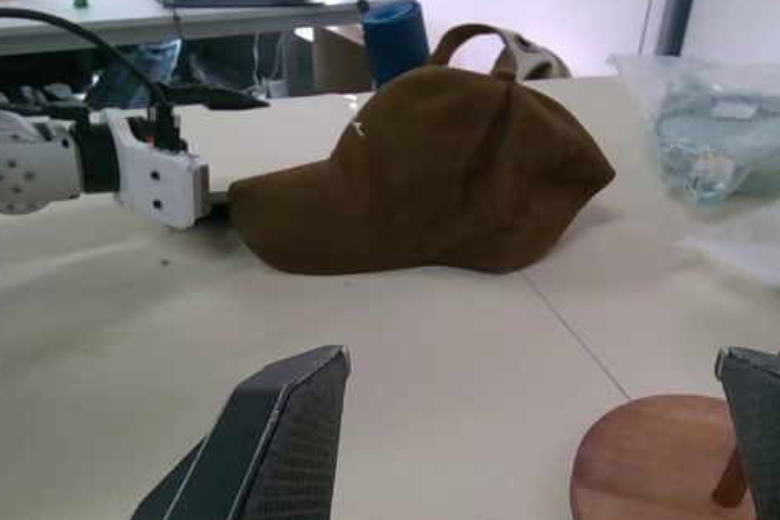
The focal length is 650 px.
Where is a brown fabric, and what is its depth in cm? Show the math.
Pixel: (460, 169)
Edges: (307, 272), (561, 108)
Size in pixels = √((561 - 307)² + (272 - 108)²) = 302 px
Real size ≈ 23.6 cm
Distance = focal length · real size / size in pixels = 650 · 23.6 / 302 = 50.8 cm
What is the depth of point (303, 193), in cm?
48.9
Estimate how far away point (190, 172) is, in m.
0.422
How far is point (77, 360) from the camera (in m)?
0.386
